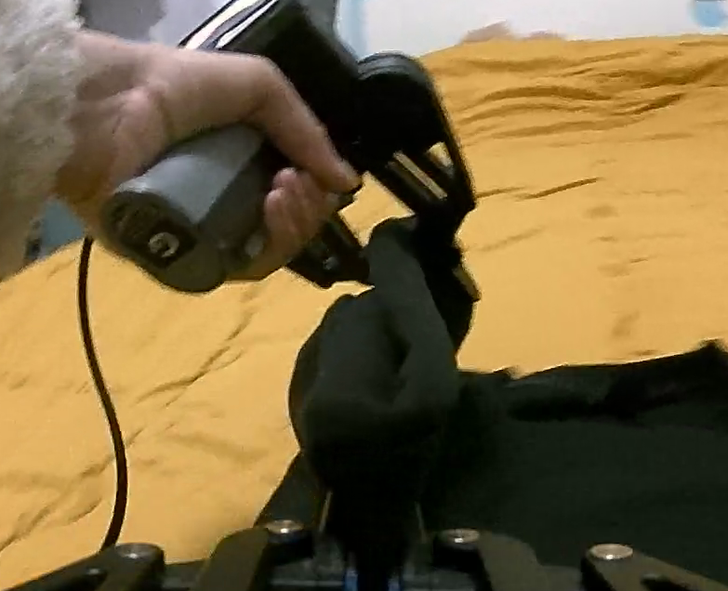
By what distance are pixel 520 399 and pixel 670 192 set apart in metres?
0.739

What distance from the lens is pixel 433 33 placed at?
2.141m

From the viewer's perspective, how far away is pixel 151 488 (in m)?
0.441

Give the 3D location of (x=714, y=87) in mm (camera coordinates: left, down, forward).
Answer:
(-877, -538, 1550)

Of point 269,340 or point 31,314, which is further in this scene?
point 31,314

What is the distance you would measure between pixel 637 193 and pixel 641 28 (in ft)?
3.708

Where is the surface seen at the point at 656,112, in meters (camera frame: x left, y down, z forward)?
(-0.706, -0.453, 1.552)

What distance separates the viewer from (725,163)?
3.826 ft

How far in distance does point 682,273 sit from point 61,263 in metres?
0.847

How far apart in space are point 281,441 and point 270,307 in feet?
0.908

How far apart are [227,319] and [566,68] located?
51.57 inches

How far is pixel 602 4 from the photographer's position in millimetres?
1905

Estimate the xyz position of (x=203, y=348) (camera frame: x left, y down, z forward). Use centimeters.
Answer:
(15.5, 5.0, 65.9)

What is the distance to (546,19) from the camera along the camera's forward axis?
1992 millimetres

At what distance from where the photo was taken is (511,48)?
5.901 feet

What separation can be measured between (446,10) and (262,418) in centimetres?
190.8

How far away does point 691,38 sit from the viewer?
1626 mm

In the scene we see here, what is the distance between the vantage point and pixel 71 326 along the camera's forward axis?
0.748 metres

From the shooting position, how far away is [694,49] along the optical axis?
5.232 feet
